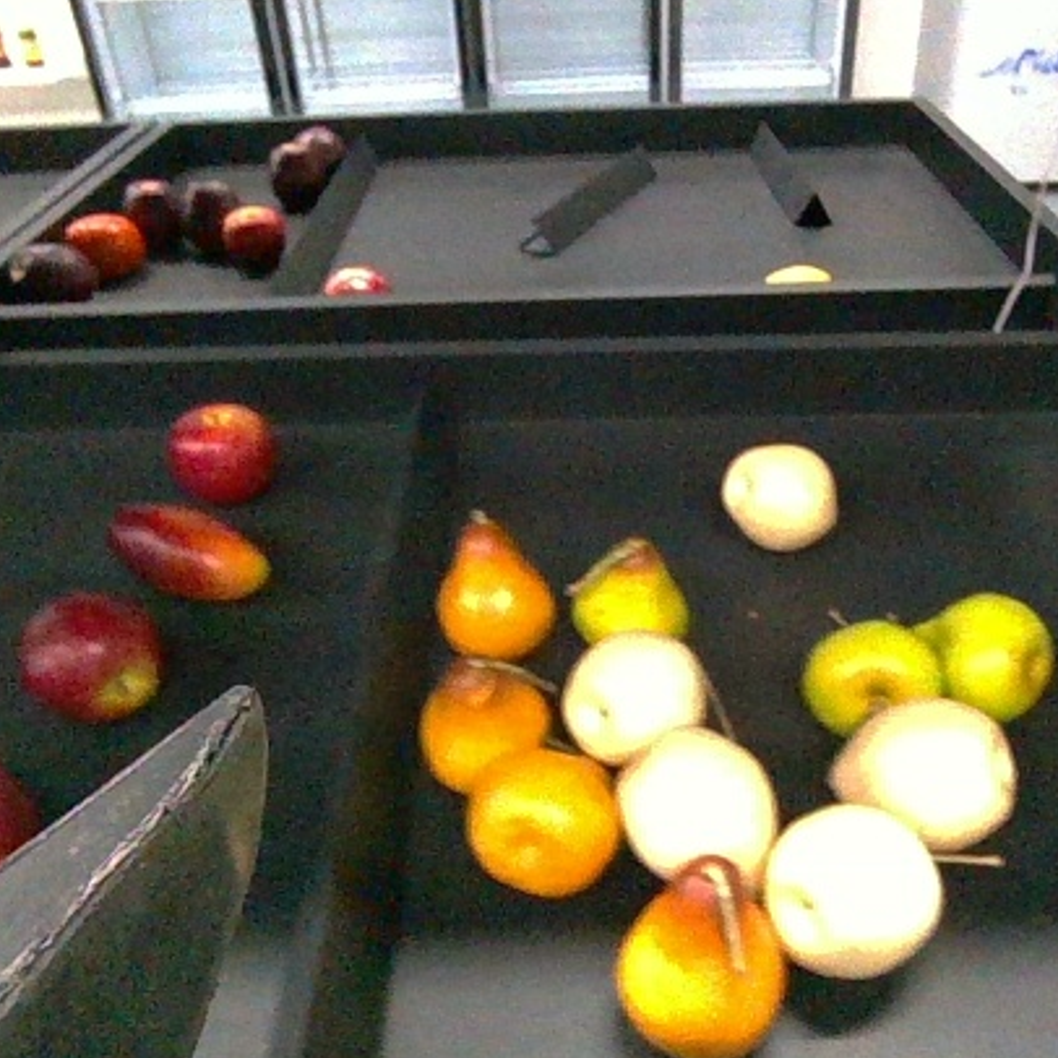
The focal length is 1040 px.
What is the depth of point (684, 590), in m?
0.75
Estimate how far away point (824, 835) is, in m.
0.50
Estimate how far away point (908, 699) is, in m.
0.59
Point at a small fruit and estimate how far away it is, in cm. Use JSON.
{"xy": [178, 551], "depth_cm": 72.9}
